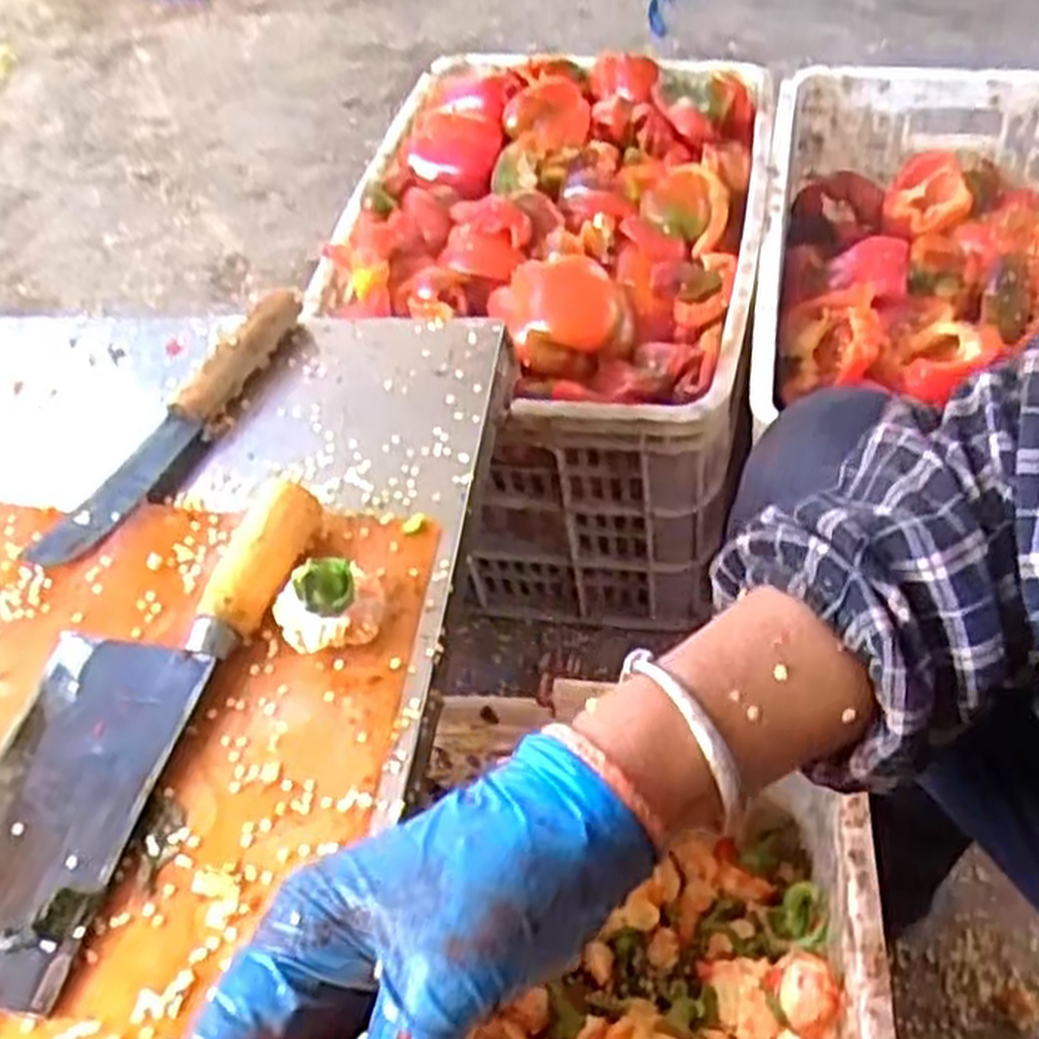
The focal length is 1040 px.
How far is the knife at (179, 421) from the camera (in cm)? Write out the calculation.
Edge pixels: (299, 297), (49, 568)
Physical size across the view ≈ 21.7 cm
Size in the image = √((299 - 49)² + (568 - 297)²) = 369 px
Depth = focal length · physical size / size in the image = 1040 · 21.7 / 369 = 61.2 cm
